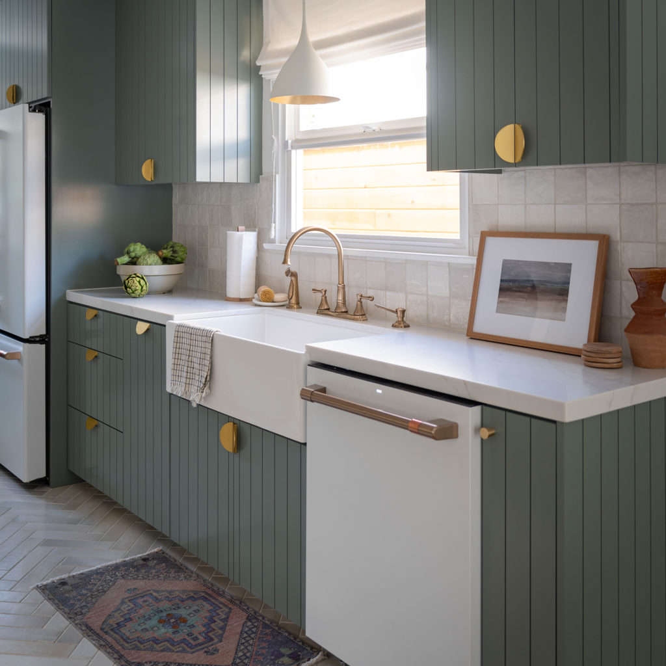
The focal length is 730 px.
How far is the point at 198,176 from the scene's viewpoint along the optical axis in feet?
10.4

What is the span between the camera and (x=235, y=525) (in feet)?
8.18

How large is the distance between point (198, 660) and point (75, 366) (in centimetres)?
179

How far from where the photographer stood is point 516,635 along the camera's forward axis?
160 centimetres

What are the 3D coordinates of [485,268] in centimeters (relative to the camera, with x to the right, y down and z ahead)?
(48, -20, 229)

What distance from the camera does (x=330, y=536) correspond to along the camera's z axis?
204cm

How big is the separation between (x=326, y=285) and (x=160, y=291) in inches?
38.2

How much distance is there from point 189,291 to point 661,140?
2512 millimetres

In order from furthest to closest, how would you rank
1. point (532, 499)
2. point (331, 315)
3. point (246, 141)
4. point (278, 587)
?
point (246, 141)
point (331, 315)
point (278, 587)
point (532, 499)

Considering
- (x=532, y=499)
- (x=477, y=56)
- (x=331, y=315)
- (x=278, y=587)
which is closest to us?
(x=532, y=499)

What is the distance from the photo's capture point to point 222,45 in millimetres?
3174

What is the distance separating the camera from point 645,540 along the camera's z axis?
1729 millimetres

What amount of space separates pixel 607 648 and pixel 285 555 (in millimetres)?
973

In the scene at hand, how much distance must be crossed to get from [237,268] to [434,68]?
1.47 metres

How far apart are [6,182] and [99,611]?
2.17 meters

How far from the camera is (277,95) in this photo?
2.48 metres

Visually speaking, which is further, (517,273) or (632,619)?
(517,273)

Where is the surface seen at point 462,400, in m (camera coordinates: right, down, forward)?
(0.30, 0.15, 1.67)

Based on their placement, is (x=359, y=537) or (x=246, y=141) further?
(x=246, y=141)

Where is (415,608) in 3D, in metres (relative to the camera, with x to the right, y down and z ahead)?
(0.20, 0.67, 1.78)

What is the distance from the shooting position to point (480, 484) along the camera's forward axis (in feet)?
5.37

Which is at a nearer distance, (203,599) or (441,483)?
(441,483)

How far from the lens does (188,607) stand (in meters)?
2.52
